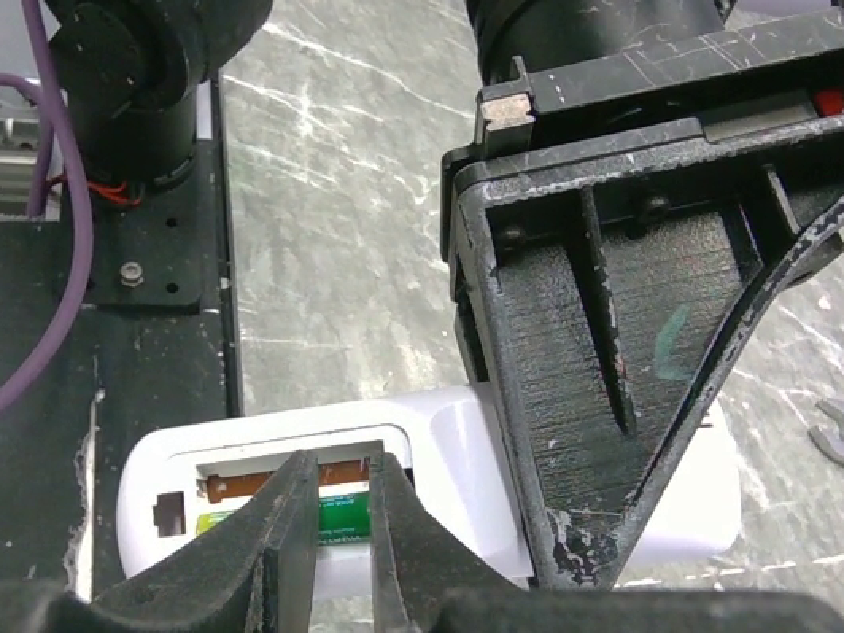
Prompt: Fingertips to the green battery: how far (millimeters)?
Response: 13mm

